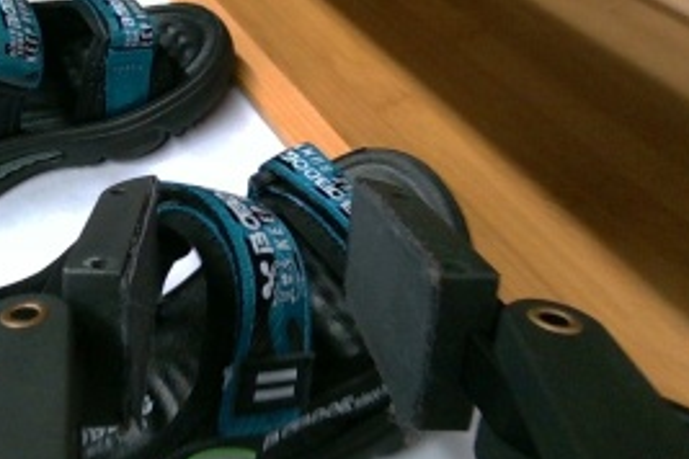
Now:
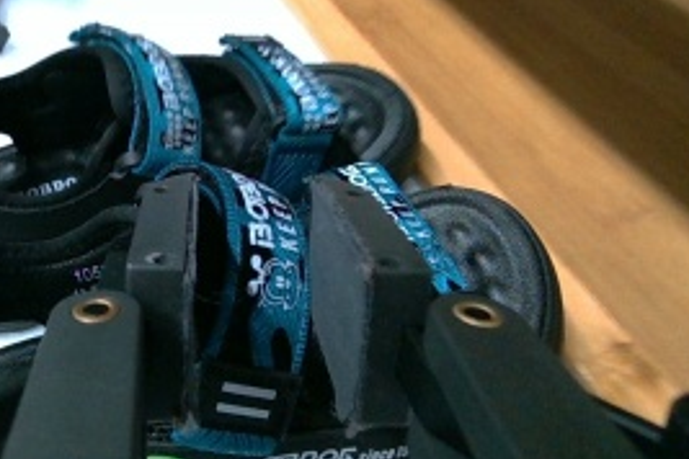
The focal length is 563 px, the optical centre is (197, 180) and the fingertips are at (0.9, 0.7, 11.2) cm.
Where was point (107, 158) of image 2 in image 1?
out of view
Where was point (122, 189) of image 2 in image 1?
out of view
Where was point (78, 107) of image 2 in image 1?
out of view
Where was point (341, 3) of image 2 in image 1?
out of view
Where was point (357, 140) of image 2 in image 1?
[184, 58]
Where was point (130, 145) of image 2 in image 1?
out of view
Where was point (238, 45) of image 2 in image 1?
out of view
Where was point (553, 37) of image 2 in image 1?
out of view
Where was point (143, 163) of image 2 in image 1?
out of view
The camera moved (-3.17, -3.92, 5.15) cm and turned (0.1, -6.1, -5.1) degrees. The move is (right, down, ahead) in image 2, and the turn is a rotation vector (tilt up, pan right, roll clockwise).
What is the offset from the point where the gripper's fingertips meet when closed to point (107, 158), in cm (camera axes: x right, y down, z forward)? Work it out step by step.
In image 1: out of view, so can't triangulate
Depth ≈ 15.7 cm
Right of the camera = (x - centre x) · depth / focal length = (107 - 197) · 15.7 / 563 = -2.5 cm
Down from the camera = (y - centre y) · depth / focal length = (158 - 180) · 15.7 / 563 = -0.6 cm
Offset = (right, down, depth) - fingertips = (-2.5, -0.6, 15.7) - (0.9, 0.7, 11.2) = (-3.4, -1.3, 4.5) cm
Between the fingers? no
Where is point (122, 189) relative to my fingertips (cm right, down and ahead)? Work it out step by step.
In image 1: out of view, so can't triangulate
Depth ≈ 15.7 cm
Right of the camera = (x - centre x) · depth / focal length = (122 - 197) · 15.7 / 563 = -2.1 cm
Down from the camera = (y - centre y) · depth / focal length = (189 - 180) · 15.7 / 563 = 0.3 cm
Offset = (right, down, depth) - fingertips = (-2.1, 0.3, 15.7) - (0.9, 0.7, 11.2) = (-3.0, -0.4, 4.5) cm
Between the fingers? no
